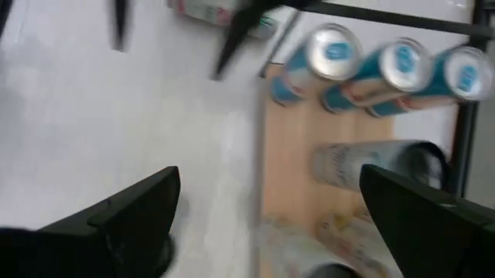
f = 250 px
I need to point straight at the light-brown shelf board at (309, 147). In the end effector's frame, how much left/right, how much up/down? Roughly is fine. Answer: 8 centimetres to the right, then 8 centimetres down
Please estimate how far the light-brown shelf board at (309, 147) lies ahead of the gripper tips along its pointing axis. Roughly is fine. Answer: About 23 centimetres
